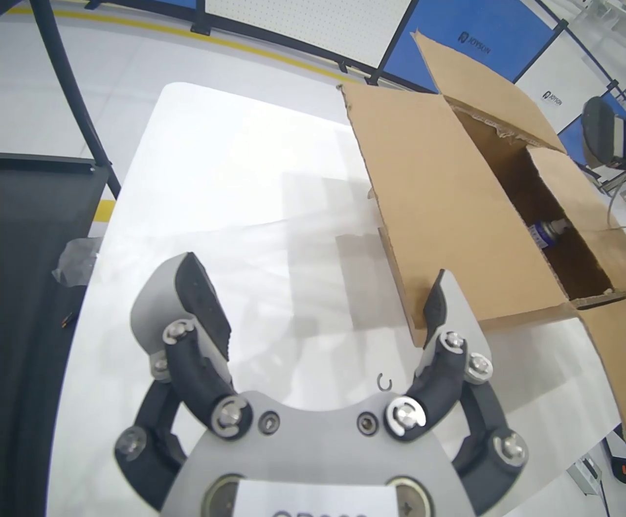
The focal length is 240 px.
Operator: What's the length of the vector from the spot at <546, 475> to the spot at <420, 229> in cm? Reply in plain English.
Robot: It comes to 38.5 cm.
Operator: How far from the camera would you say the spot at <546, 475> is in cm? Reply in plain English.
Robot: 25.1 cm, roughly.
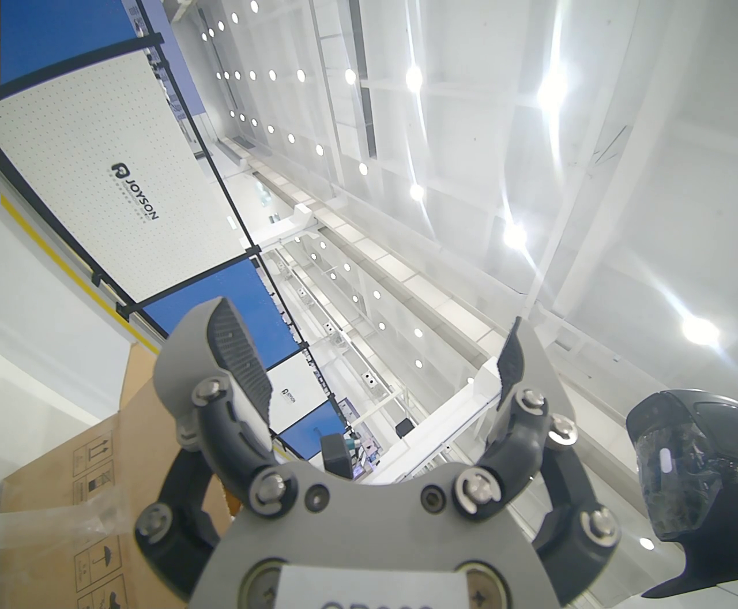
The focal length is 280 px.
Operator: What's the length of the vector from the spot at <624, 271> to the spot at <91, 123> in cm? Reply in plain English.
Robot: It comes to 571.6 cm.
Operator: How far from the camera would you say the spot at <274, 337> is in cm? Reply in plain English.
Robot: 316.6 cm, roughly.
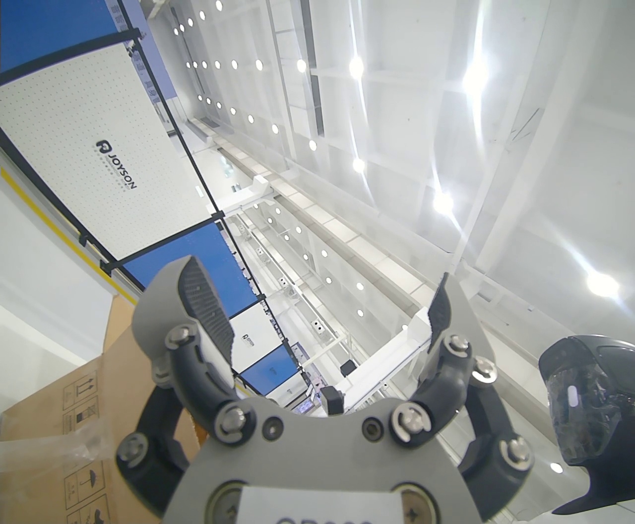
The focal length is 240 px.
Operator: What's the length of the vector from the spot at <534, 163> to the spot at <527, 365> in cm? Reply in plain English.
Robot: It comes to 408.9 cm.
Operator: How far from the camera would you say the spot at <328, 220> is in cm? Reply in plain English.
Robot: 796.4 cm, roughly.
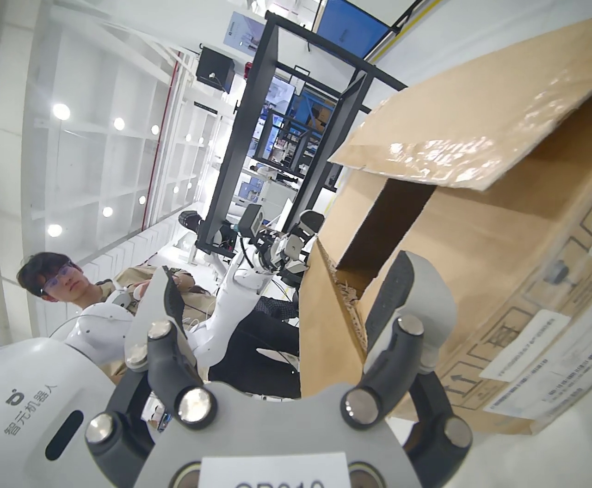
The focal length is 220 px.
Operator: What's the length of the vector from the spot at <464, 101> to the spot at <115, 136> in cm? Reply in plain English.
Robot: It comes to 554.3 cm.
Operator: How far from the camera would you say the spot at <115, 136> is in cm? Reply in plain English.
Robot: 408.1 cm, roughly.
